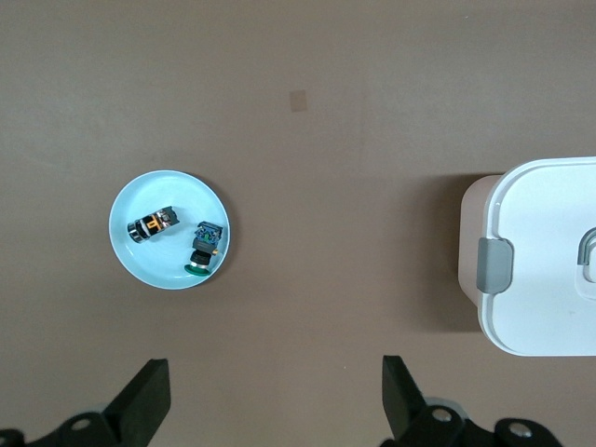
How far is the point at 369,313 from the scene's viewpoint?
58.4 cm

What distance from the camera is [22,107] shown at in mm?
535

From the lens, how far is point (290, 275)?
57.4 cm

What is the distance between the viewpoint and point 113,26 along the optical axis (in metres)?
0.514

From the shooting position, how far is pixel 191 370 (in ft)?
1.985

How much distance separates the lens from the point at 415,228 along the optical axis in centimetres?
55.9

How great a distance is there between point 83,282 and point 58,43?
1.188ft

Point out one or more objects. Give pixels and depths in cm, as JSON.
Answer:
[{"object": "orange switch", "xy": [154, 223], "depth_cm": 52.9}, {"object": "white box", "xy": [545, 256], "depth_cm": 40.7}]

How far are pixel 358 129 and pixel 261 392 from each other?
458 millimetres

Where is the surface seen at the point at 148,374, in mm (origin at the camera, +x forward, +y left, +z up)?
(133, 57, -55)

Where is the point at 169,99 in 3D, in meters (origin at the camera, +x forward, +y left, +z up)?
(0.530, 0.193, 0.189)

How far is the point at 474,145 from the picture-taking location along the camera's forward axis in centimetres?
53.6

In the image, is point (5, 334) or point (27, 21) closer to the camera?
point (27, 21)

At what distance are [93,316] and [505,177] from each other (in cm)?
63.3

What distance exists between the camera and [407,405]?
11.3cm

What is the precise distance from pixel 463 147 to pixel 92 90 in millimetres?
557

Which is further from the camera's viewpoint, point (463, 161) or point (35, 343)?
point (35, 343)
